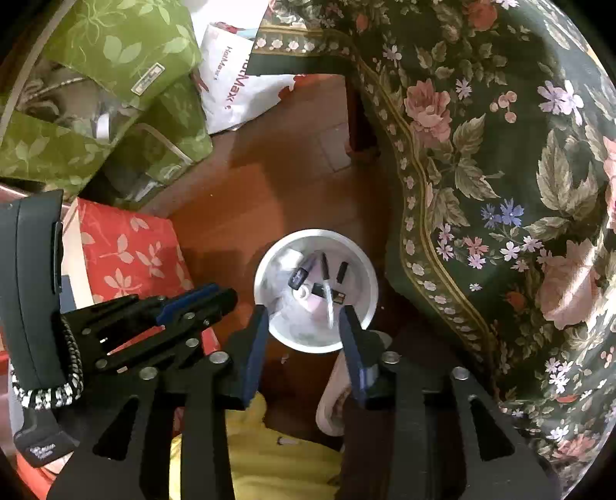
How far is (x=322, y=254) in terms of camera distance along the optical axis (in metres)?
0.500

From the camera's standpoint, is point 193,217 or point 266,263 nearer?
point 266,263

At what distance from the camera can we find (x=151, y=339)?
0.100 m

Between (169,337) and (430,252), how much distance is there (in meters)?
0.169

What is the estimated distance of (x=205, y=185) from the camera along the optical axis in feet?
2.002

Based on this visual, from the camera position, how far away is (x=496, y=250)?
10.5 cm

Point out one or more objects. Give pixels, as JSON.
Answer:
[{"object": "dark floral cloth", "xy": [500, 173]}, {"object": "marker", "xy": [329, 303]}]

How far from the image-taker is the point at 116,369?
0.078 metres

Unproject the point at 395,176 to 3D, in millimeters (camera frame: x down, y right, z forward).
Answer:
(-71, 86, 196)

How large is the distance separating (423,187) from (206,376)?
0.562ft

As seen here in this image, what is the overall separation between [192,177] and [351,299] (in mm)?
548

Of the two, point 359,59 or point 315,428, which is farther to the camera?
point 315,428

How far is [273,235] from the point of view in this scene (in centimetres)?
56.3

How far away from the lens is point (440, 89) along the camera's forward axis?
105mm

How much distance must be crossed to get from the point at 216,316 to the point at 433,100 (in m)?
0.205

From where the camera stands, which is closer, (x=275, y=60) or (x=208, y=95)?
(x=275, y=60)

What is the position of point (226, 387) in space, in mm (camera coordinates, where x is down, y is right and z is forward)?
(43, -24, 66)

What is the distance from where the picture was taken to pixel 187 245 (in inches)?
24.18
